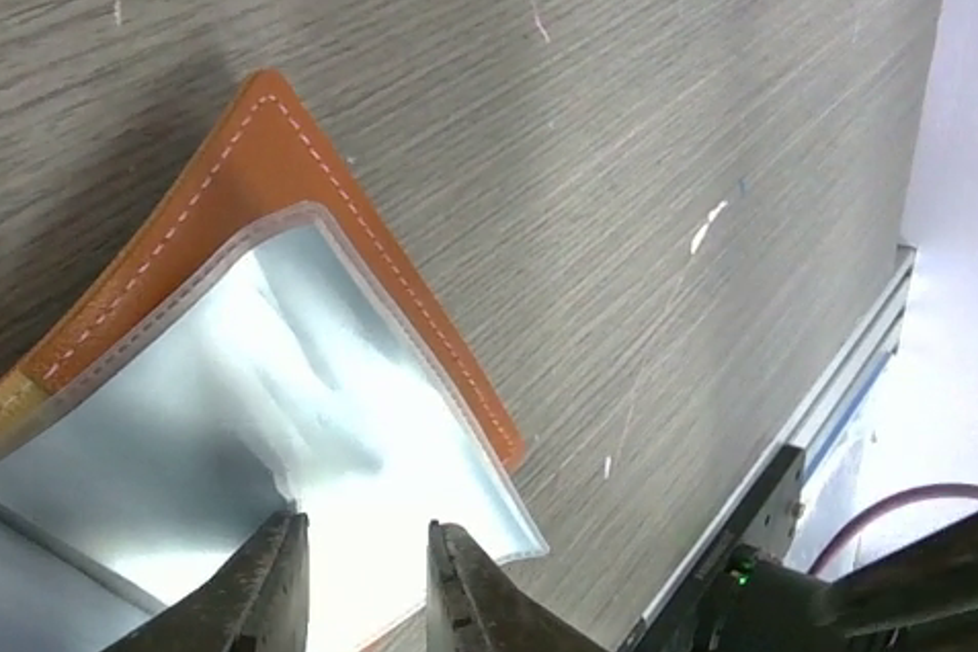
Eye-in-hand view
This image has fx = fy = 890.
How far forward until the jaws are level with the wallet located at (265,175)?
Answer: 0.029 m
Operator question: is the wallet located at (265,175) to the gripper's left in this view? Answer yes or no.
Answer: Yes
